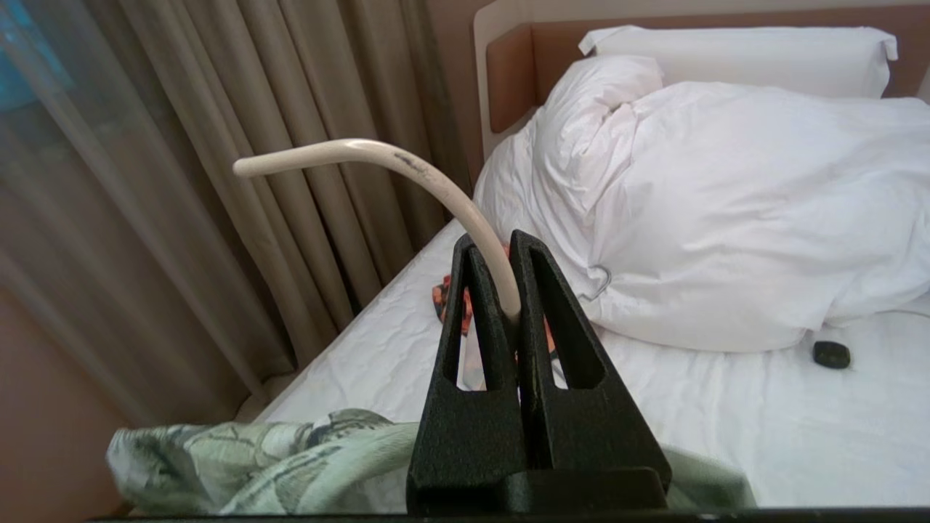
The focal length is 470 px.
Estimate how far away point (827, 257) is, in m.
0.842
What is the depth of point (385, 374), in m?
1.063
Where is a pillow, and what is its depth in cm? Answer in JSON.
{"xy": [815, 60], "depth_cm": 112.1}
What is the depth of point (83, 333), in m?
1.360
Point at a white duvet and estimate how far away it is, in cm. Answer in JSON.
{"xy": [721, 200], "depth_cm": 88.9}
